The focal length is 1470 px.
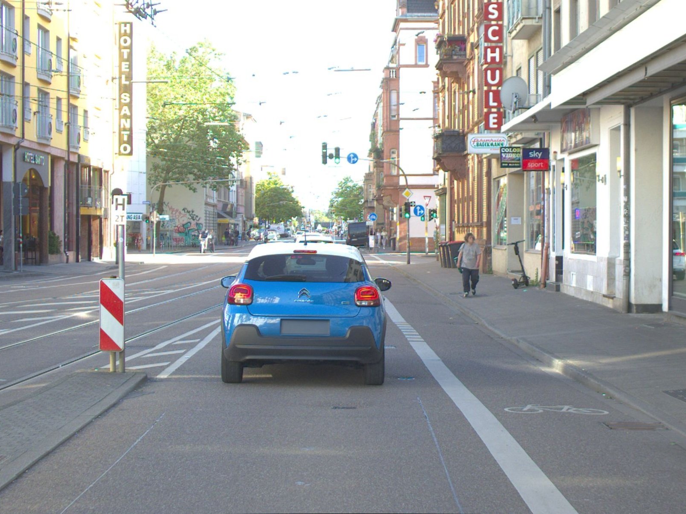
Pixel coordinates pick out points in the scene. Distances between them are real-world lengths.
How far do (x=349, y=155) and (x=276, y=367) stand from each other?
58870 millimetres

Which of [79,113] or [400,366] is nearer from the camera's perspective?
[400,366]

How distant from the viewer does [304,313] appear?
14.3m

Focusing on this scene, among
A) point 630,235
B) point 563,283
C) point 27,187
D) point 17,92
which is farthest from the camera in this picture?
point 27,187

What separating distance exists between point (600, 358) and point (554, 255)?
20.1 m

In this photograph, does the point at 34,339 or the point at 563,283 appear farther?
the point at 563,283

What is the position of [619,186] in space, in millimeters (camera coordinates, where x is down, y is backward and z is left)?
(-1342, -28265, -5331)

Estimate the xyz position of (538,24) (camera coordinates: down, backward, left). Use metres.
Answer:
(-5.89, -37.40, -4.99)

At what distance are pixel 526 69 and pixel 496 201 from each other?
911cm

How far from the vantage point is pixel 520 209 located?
45206 mm

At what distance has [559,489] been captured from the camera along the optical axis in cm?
887

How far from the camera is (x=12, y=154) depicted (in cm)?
6606

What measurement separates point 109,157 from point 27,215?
18861mm

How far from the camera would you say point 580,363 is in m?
17.6

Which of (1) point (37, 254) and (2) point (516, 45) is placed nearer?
(2) point (516, 45)

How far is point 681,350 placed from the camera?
59.5 feet

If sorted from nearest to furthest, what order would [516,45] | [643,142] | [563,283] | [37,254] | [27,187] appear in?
[643,142] → [563,283] → [516,45] → [27,187] → [37,254]

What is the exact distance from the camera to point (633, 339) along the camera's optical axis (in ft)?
66.5

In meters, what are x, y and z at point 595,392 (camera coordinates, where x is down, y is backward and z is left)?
(1.39, -15.07, -2.59)

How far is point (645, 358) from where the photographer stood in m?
17.5

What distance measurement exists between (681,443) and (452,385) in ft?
15.0

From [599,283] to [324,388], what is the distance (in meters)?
16.6

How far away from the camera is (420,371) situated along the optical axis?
1718 cm
